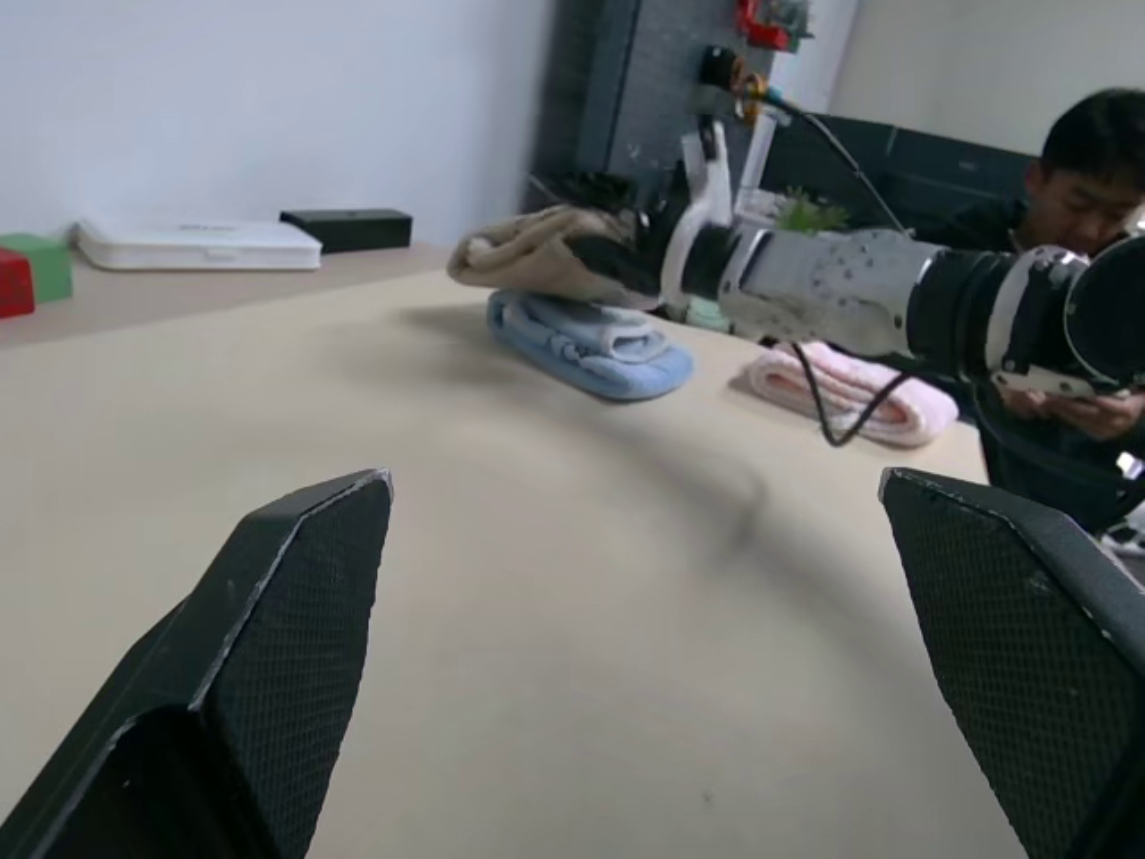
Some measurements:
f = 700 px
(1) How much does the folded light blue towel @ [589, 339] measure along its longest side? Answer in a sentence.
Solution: The longest visible dimension of the folded light blue towel @ [589, 339] is 178 mm.
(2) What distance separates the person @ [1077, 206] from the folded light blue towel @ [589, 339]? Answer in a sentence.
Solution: The person @ [1077, 206] and the folded light blue towel @ [589, 339] are 896 mm apart.
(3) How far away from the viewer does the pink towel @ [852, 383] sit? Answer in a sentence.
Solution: The depth of the pink towel @ [852, 383] is 614 mm.
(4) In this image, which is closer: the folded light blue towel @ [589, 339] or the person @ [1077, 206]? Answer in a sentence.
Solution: The nearer to the camera, of the folded light blue towel @ [589, 339] and the person @ [1077, 206], is the folded light blue towel.
